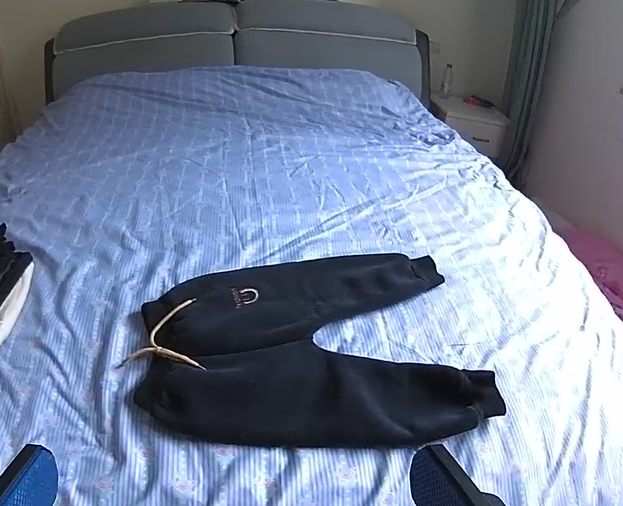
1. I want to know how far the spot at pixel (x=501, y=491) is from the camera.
The range from the camera to the spot at pixel (x=501, y=491) is 18 inches.
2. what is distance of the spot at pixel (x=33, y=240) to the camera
From the lens, the spot at pixel (x=33, y=240) is about 30 inches away.
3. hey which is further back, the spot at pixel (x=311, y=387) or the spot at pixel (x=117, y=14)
Of the spot at pixel (x=311, y=387) and the spot at pixel (x=117, y=14), the one farther from the camera is the spot at pixel (x=117, y=14).
